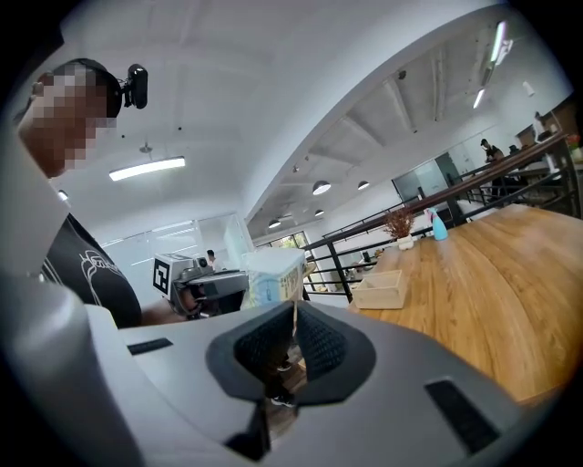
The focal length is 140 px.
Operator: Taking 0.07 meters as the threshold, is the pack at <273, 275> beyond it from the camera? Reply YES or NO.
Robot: YES.
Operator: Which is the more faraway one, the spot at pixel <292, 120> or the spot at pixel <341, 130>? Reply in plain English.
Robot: The spot at pixel <341, 130>, by depth.
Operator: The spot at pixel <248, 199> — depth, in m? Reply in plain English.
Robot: Close to 3.09 meters.
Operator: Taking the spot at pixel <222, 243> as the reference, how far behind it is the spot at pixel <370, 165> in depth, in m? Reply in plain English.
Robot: Depth difference is 2.53 meters.
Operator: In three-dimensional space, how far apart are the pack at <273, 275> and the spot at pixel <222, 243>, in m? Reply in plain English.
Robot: Around 3.50 meters.
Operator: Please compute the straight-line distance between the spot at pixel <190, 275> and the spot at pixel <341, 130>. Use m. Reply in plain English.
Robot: Straight line: 4.95 meters.
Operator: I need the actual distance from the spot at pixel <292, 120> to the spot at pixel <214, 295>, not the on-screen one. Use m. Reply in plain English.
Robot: approx 2.13 meters
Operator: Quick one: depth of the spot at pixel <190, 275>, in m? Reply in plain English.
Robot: I'd say 0.20 meters.
